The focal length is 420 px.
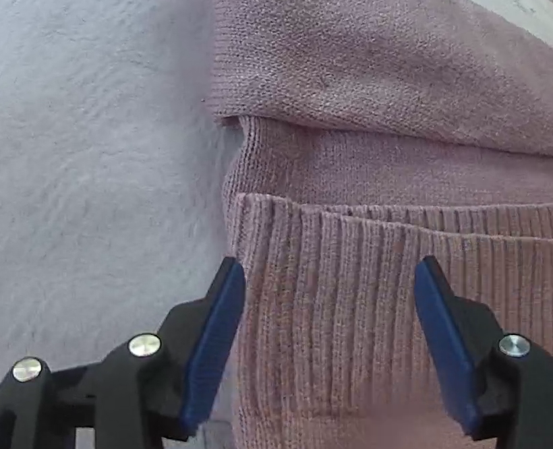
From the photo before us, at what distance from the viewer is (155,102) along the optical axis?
0.163m

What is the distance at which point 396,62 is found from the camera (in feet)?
0.585

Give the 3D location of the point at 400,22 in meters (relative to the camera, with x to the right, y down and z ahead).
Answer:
(0.060, -0.099, 0.180)

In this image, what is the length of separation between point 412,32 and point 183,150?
0.409ft

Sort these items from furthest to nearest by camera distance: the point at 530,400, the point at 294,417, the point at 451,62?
the point at 451,62 > the point at 294,417 > the point at 530,400

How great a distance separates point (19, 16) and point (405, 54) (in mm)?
188

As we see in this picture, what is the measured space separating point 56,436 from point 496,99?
233 mm

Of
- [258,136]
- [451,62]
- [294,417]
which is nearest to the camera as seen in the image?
[294,417]

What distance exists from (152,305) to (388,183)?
11.0 cm

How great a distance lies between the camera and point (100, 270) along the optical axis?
0.144 m

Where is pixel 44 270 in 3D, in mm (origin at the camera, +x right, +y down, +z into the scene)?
(-87, 20, 136)

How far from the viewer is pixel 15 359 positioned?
0.125 meters

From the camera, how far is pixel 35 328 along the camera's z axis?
13.0 cm

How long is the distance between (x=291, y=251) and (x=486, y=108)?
0.436 ft

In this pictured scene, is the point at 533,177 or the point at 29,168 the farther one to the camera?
the point at 533,177

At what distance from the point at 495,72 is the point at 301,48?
0.382 ft

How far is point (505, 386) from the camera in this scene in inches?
2.70

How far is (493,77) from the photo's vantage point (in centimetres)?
19.5

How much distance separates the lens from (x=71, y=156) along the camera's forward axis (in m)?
0.146

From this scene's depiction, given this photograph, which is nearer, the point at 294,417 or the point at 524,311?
the point at 294,417

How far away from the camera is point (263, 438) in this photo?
13.0 cm

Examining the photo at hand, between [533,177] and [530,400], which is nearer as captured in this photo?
[530,400]

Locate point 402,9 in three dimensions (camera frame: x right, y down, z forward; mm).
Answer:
(63, -109, 183)
